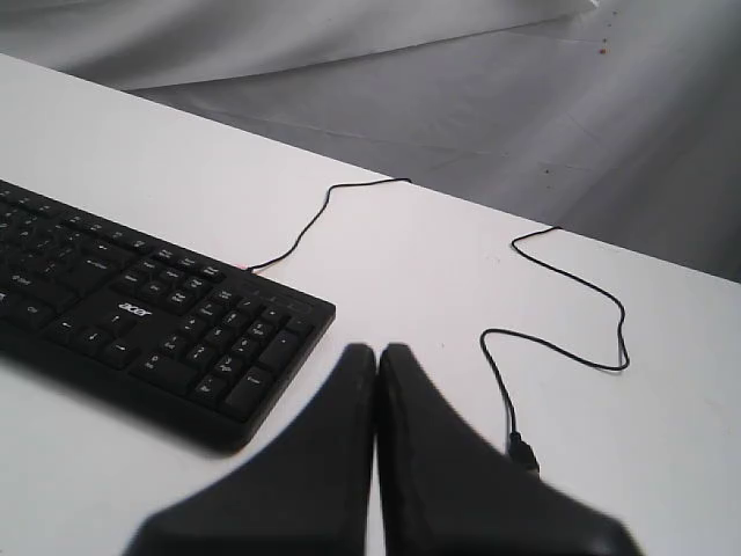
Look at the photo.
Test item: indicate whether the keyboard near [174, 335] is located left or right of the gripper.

Left

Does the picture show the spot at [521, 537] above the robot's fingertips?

No

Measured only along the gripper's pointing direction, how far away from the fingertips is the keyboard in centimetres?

Roughly 22.1 cm

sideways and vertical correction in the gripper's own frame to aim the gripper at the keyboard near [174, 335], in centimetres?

Left: 12.2 cm, then down: 10.0 cm

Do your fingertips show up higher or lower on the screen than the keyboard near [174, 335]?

Lower

